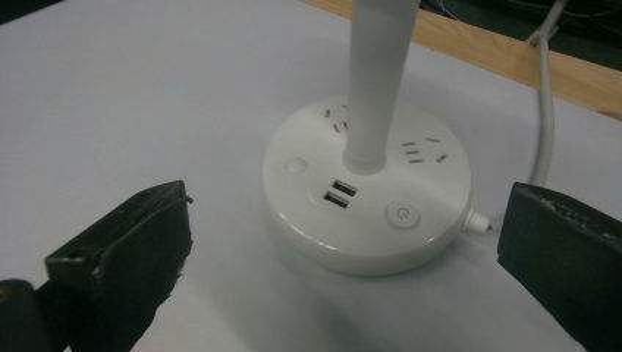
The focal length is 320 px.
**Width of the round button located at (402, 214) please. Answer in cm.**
1.6 cm

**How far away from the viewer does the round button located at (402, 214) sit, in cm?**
15.7 cm

